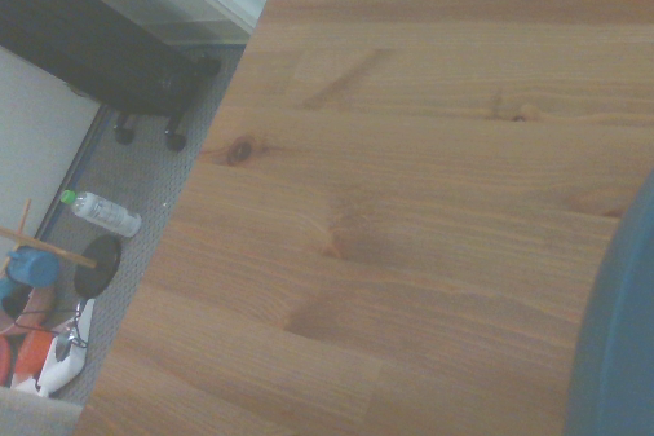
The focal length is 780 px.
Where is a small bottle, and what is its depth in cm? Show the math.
Position in the image: (88, 206)
Opposite edges: (63, 195), (139, 228)
Size in pixels = sqrt((139 - 63)**2 + (228 - 195)**2) = 83 px
Actual size ~ 21.5 cm
Depth = focal length * actual size / size in pixels = 780 * 21.5 / 83 = 202.0 cm
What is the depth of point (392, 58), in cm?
50.7
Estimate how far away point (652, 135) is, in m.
0.372
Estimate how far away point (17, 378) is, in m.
2.044
